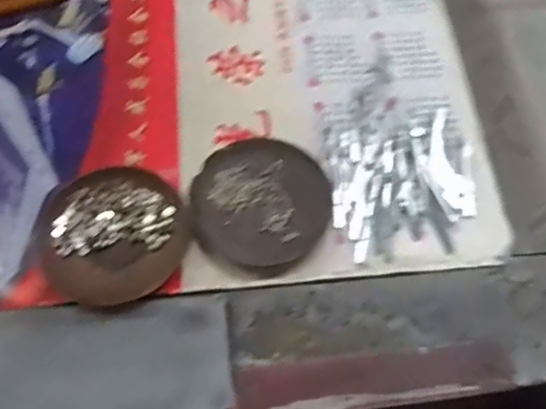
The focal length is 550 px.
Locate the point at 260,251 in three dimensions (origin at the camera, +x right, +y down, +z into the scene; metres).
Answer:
(-0.010, 0.038, 0.441)

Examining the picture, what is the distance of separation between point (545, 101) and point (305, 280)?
0.992 ft

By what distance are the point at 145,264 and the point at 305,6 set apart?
314mm

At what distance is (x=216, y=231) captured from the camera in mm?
447

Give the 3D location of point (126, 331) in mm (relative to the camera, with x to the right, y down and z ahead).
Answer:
(-109, 94, 412)

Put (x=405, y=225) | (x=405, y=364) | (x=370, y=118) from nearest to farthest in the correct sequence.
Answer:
(x=405, y=364) < (x=405, y=225) < (x=370, y=118)

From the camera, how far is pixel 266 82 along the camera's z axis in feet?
1.729

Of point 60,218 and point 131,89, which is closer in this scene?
point 60,218

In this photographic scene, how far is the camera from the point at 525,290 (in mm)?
438

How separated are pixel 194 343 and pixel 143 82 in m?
0.255

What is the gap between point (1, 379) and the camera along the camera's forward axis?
0.398m

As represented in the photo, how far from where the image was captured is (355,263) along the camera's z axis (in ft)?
1.442

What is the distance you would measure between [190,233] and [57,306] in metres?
0.114

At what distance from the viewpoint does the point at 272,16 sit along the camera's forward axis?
557mm

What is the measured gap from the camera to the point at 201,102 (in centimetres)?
51.1

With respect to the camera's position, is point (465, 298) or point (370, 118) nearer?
point (465, 298)

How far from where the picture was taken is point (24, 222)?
45.5 cm

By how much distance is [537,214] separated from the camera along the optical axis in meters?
0.470

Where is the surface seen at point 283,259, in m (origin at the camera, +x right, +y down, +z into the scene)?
(0.008, 0.044, 0.438)

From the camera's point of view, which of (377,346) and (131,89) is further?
(131,89)

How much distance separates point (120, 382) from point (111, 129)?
222mm

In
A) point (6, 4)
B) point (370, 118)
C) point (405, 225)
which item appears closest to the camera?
point (405, 225)

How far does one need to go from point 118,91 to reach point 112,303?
20.5cm
